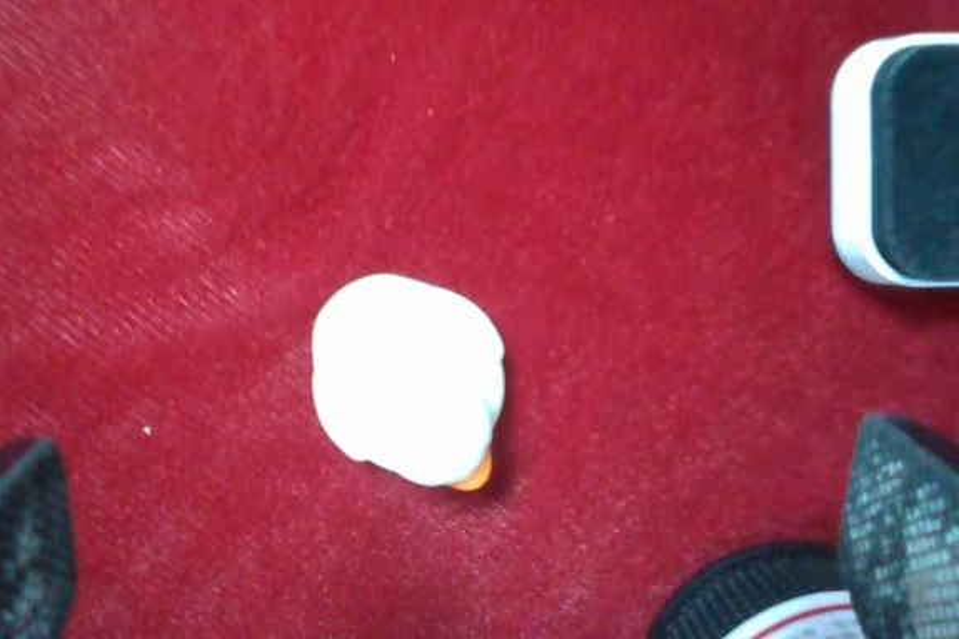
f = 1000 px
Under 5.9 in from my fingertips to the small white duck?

Yes

